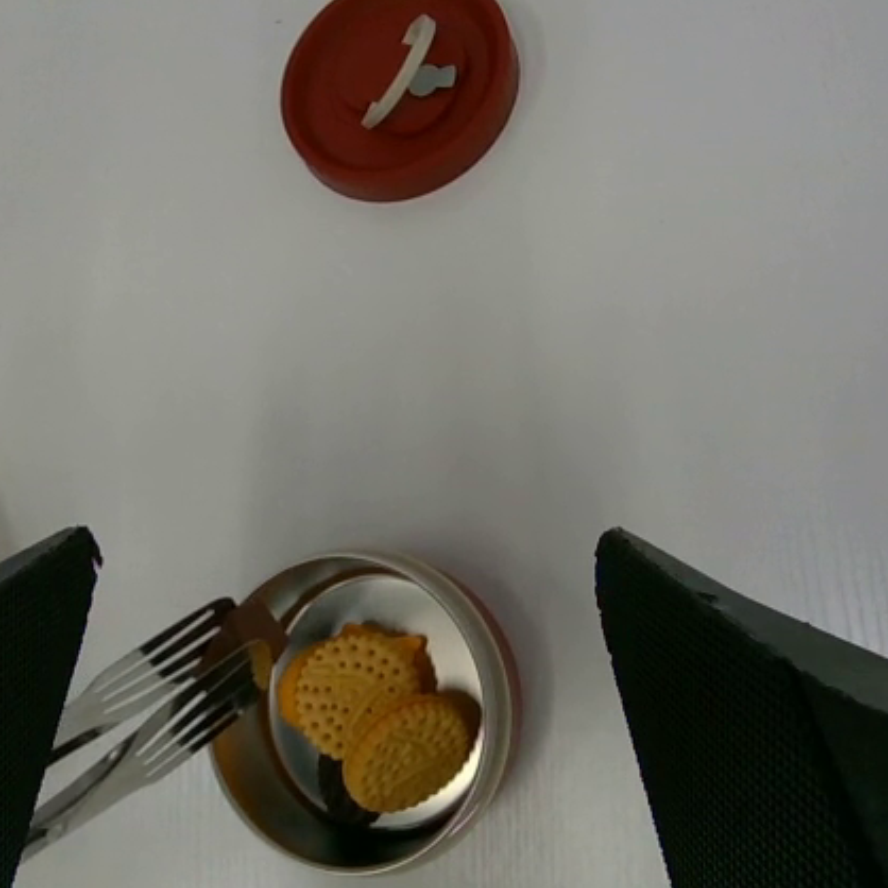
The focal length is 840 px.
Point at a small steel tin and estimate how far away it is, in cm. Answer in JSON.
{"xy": [262, 759], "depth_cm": 32.9}
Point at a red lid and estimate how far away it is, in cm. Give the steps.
Position in the image: (351, 54)
Edge pixels: (290, 139), (508, 30)
Apparent size = sqrt((508 - 290)**2 + (139 - 30)**2) = 244 px
True size ~ 11.1 cm
Depth = focal length * true size / apparent size = 840 * 11.1 / 244 = 38.2 cm
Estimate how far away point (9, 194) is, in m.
0.490
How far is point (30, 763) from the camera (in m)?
0.123
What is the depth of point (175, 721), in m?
0.290
